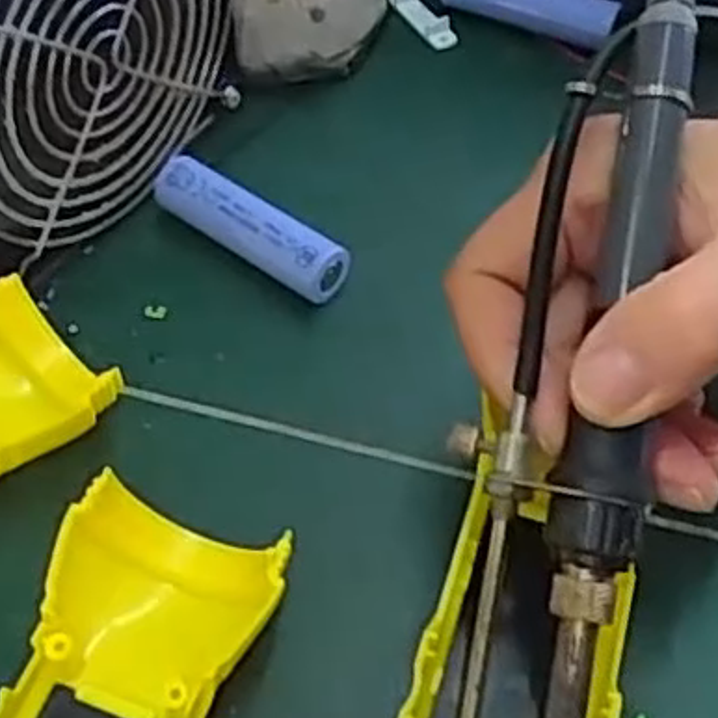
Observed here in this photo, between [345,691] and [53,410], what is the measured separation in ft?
0.351

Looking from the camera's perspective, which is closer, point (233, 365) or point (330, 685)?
point (330, 685)

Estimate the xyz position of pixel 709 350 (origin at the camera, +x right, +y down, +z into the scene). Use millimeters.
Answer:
(68, -2, 220)

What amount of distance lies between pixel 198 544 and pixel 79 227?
10.9 cm

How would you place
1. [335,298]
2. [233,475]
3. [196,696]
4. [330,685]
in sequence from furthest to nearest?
[335,298], [233,475], [330,685], [196,696]

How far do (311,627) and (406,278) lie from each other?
0.116 meters

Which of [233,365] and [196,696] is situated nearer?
[196,696]

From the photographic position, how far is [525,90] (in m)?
0.389

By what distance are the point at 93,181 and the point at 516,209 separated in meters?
0.137

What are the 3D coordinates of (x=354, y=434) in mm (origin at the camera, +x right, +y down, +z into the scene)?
(-1, 20, 305)

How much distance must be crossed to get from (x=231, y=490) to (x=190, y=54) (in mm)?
135

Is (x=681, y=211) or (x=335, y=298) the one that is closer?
(x=681, y=211)

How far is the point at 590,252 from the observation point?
255mm

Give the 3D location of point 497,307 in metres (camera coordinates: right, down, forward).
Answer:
(0.030, -0.011, 0.248)

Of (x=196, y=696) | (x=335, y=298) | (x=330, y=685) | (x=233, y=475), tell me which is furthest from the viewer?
(x=335, y=298)

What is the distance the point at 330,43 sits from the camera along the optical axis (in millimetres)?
377

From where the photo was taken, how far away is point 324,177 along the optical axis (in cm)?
36.7

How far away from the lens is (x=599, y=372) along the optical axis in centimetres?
22.5

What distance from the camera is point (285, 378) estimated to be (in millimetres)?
315

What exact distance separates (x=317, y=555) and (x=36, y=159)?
0.130 meters

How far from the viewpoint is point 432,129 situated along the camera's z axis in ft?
1.256

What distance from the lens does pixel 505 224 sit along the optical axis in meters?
0.253

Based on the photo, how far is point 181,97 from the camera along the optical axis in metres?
0.343
